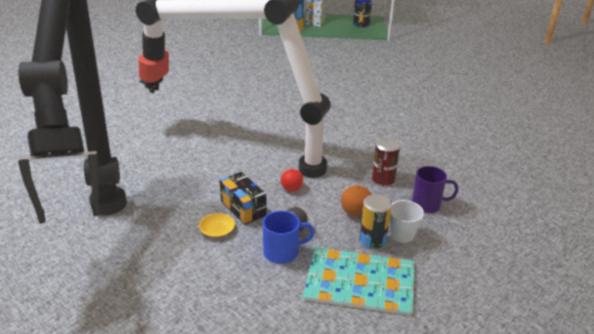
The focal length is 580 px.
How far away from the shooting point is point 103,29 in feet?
8.105

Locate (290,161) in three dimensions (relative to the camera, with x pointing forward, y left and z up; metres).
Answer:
(1.685, 0.018, 0.015)

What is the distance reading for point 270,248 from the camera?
1.317m

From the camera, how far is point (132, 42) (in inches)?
93.30

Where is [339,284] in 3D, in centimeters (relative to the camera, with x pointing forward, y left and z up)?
(126.6, -9.4, -25.9)

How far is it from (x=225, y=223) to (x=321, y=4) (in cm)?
137.5

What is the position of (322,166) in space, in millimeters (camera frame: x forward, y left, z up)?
(1609, -73, 1)

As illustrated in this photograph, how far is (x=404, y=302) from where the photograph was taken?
1226 mm

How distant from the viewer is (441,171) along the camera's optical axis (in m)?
1.498

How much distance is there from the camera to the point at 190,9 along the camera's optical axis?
148.9 centimetres

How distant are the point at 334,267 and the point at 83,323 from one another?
1.770 feet

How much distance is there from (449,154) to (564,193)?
1.116ft

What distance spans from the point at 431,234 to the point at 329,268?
29.4 centimetres

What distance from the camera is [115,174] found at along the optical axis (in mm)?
1414

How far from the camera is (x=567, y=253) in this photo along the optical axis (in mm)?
1381

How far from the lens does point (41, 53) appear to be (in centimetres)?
113.7

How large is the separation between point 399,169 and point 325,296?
22.01 inches

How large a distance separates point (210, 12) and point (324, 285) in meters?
0.735
